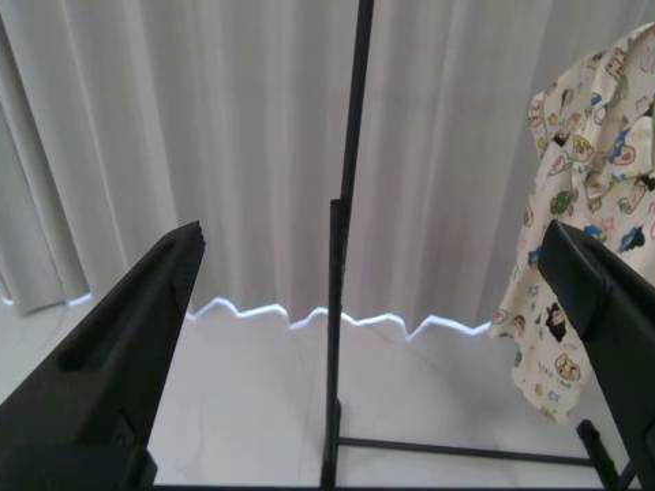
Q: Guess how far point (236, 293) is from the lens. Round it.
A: Maybe 1.55 meters.
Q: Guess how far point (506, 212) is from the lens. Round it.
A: Maybe 1.34 meters.
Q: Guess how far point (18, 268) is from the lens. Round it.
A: Maybe 1.46 meters.
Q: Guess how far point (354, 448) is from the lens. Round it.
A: Maybe 1.15 meters.
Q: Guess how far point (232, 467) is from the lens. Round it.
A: Maybe 1.09 meters.
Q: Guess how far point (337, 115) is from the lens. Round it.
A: Maybe 1.24 meters.
